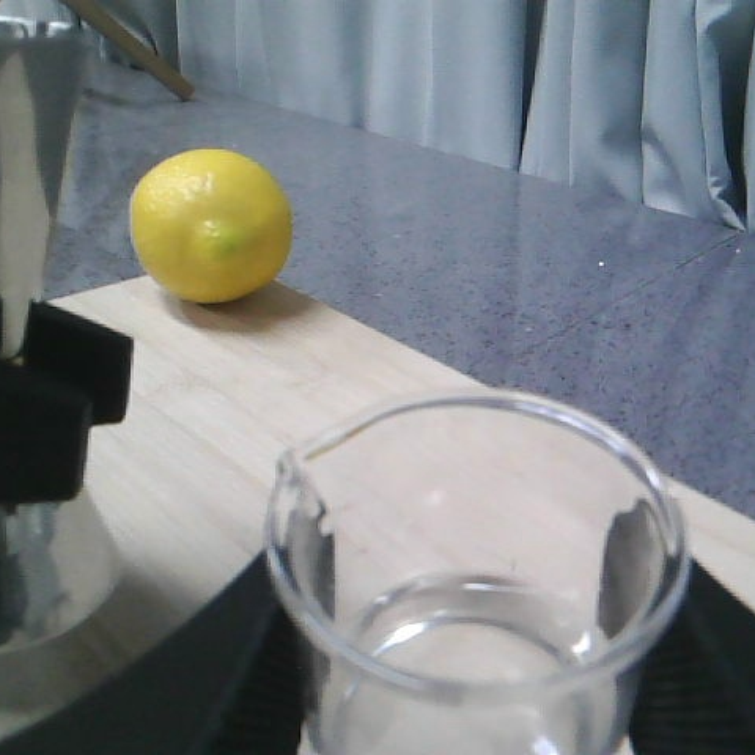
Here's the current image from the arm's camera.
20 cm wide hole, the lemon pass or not yep
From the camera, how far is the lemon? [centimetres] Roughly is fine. approx. 30 cm
